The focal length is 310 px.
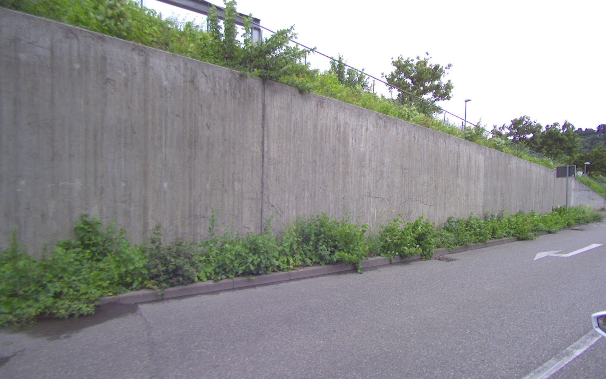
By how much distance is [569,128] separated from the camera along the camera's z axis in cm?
3636

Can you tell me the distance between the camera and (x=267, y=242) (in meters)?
5.13

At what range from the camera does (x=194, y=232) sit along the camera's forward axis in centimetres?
589

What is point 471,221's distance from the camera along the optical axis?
964 cm

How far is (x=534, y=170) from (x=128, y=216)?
1930 cm

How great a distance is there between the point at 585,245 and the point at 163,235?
1124cm

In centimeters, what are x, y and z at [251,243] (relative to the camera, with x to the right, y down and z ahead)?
(-93, 86, 539)

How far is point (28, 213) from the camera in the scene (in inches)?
183

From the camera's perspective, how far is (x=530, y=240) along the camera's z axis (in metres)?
10.0

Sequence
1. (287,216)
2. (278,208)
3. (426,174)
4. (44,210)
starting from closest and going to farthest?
(44,210), (287,216), (278,208), (426,174)

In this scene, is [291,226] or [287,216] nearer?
[291,226]

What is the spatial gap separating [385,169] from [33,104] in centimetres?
760

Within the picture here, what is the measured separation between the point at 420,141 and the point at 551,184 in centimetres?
1462

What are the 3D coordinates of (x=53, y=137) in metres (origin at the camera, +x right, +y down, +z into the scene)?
(-3.83, -0.79, 4.72)

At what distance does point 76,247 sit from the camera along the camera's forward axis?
491cm

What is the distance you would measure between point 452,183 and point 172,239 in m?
9.59

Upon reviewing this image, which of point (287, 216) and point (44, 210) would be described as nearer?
point (44, 210)

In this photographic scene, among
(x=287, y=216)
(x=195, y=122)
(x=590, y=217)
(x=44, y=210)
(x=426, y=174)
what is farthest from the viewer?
(x=590, y=217)

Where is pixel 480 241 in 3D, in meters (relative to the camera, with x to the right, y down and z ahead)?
(5.19, 1.42, 9.21)

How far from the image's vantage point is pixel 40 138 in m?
4.67

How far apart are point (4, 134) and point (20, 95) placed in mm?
591

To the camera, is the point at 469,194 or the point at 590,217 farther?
the point at 590,217

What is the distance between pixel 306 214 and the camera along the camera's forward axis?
23.9 feet
